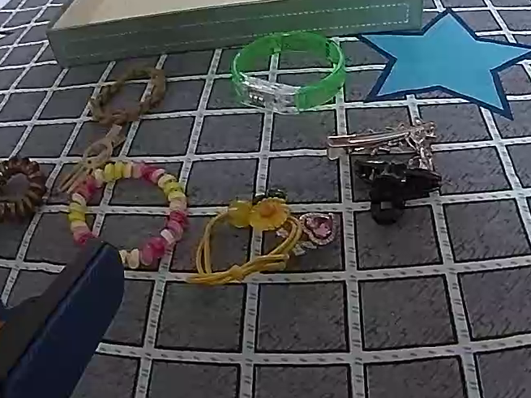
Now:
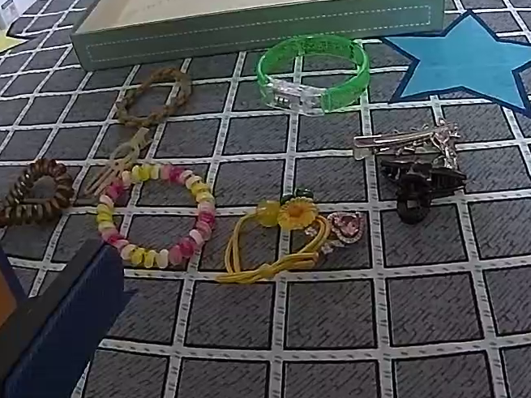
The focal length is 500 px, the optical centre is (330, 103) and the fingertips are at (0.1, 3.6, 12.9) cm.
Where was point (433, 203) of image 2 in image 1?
[407, 204]
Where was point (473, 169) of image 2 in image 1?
[448, 169]
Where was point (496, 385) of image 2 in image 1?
[470, 390]
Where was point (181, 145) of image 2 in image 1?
[154, 143]
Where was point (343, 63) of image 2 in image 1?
[319, 61]
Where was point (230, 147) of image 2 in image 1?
[203, 146]
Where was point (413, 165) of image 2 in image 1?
[387, 166]
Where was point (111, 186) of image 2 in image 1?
[84, 184]
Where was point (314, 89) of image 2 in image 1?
[289, 87]
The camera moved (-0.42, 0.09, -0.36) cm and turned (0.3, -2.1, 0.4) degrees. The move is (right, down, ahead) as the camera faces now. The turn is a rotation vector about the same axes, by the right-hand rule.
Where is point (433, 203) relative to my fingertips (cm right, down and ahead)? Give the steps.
Match in image 1: (407, 204)
Lens distortion: small
Corrected for the turn = (407, 204) rotated by (-0.3, 2.1, -0.4) degrees = (427, 207)
Disparity in x = 427 - 433 = -6 px, too small to triangulate
Depth by eye ≈ 23.6 cm
Right of the camera ≈ 5.0 cm
Down from the camera ≈ 4.9 cm
From the fingertips = (right, down, depth) - fingertips = (5.0, 4.9, 23.6) - (0.1, 3.6, 12.9) = (4.9, 1.3, 10.7) cm
Between the fingers? no
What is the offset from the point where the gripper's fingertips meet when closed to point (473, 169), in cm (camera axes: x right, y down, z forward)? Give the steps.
Match in image 1: (448, 169)
Lens distortion: small
Corrected for the turn = (448, 169) rotated by (-0.3, 2.1, -0.4) degrees = (468, 171)
Disparity in x = 468 - 473 = -5 px, too small to triangulate
Depth by eye ≈ 25.3 cm
Right of the camera ≈ 7.4 cm
Down from the camera ≈ 3.5 cm
From the fingertips = (right, down, depth) - fingertips = (7.4, 3.5, 25.3) - (0.1, 3.6, 12.9) = (7.3, -0.1, 12.4) cm
Between the fingers? no
